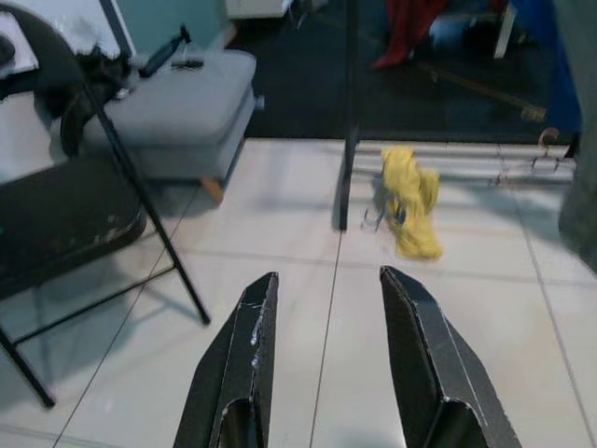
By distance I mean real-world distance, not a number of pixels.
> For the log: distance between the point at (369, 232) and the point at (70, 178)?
71.3cm.
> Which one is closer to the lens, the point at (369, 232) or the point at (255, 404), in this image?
The point at (255, 404).
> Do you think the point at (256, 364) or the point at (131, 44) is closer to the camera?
The point at (256, 364).
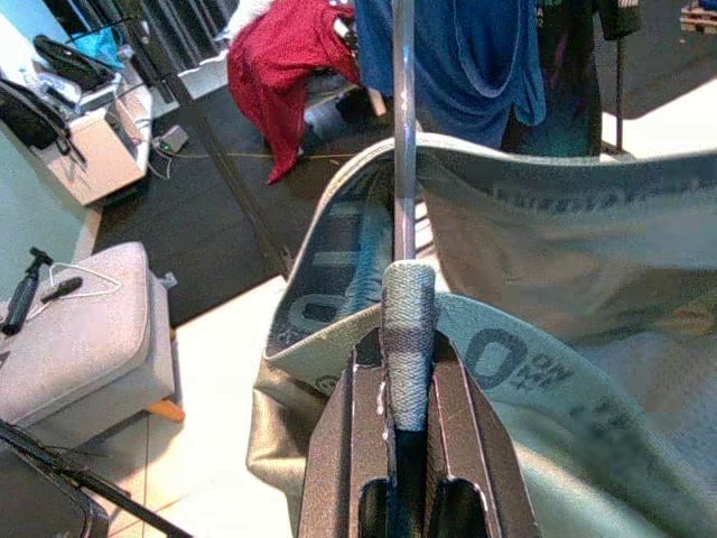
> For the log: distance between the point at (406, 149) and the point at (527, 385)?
6.9cm.
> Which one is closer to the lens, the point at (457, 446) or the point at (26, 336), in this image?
The point at (457, 446).
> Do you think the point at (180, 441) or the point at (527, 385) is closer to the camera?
The point at (527, 385).
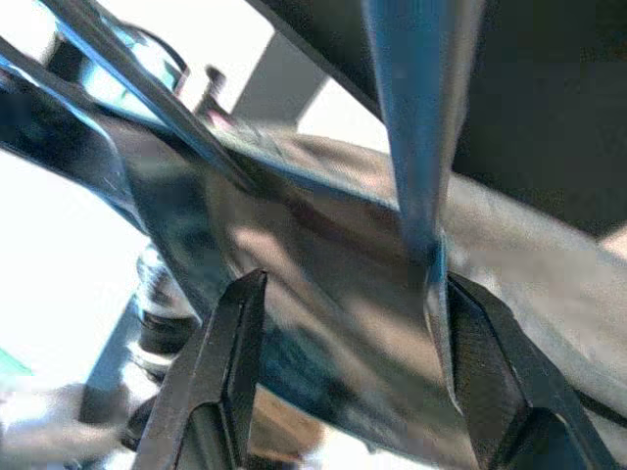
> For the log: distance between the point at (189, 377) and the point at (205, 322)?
1.4cm.
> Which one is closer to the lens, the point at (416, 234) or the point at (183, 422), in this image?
The point at (183, 422).
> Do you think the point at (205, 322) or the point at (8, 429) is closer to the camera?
The point at (205, 322).
